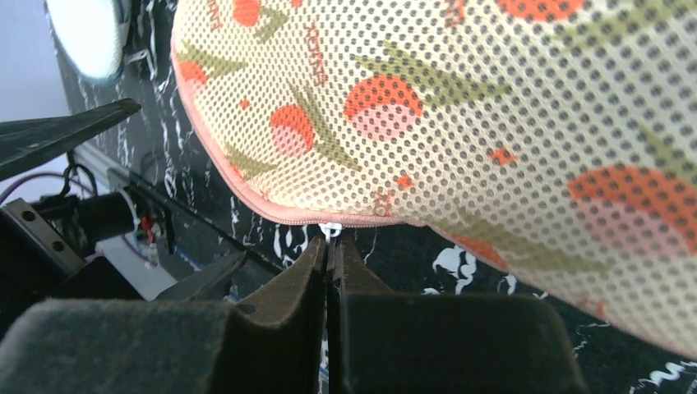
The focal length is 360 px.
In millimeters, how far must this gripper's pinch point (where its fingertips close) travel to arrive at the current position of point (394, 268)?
86

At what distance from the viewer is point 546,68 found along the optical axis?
10.0 centimetres

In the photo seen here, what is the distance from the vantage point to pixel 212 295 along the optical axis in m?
0.180

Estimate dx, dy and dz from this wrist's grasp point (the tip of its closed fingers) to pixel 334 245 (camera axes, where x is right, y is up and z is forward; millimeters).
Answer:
(3, 1, -21)

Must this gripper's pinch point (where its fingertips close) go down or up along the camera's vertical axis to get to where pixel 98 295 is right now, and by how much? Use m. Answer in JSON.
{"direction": "down", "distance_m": 0.033}

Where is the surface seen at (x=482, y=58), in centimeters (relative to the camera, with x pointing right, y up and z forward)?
(4.0, 4.3, 10.8)

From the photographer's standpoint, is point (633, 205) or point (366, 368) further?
point (633, 205)

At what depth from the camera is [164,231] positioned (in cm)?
45.6

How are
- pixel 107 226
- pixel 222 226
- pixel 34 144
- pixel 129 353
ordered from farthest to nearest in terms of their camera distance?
pixel 107 226, pixel 222 226, pixel 34 144, pixel 129 353

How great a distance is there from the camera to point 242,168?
155mm

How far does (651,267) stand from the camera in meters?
0.097

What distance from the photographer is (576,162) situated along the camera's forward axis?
10.0cm

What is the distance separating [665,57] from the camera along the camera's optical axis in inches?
3.47

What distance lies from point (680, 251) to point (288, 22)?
0.149 meters

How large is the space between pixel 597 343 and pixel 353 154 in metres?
0.138

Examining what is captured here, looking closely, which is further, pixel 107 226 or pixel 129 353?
pixel 107 226

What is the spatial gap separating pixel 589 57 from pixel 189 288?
19.2 centimetres

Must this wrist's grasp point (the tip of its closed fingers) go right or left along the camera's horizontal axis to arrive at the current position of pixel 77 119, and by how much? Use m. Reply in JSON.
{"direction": "left", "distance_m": 0.106}

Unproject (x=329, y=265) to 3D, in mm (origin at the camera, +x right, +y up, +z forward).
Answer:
(-6, -20, 110)

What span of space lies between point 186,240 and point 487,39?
0.413 meters

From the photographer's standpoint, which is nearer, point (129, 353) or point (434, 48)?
point (129, 353)

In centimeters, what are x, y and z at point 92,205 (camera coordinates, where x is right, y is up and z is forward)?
(-33.0, -0.6, 45.4)

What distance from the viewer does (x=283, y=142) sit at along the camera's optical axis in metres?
0.145

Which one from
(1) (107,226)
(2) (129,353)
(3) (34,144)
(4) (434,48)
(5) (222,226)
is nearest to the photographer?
(2) (129,353)

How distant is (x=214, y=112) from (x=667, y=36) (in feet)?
0.526

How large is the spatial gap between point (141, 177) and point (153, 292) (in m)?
0.213

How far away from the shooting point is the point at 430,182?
117mm
